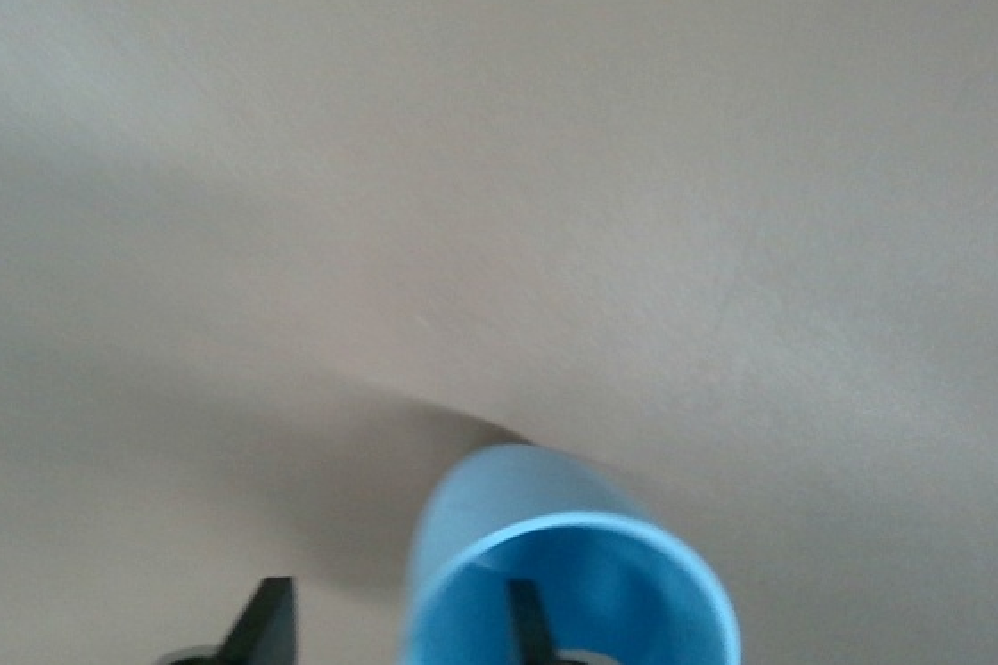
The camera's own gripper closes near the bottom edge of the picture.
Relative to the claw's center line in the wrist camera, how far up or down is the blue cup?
Up 37 mm
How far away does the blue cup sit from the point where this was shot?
Approximately 143 mm
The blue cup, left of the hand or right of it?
Right
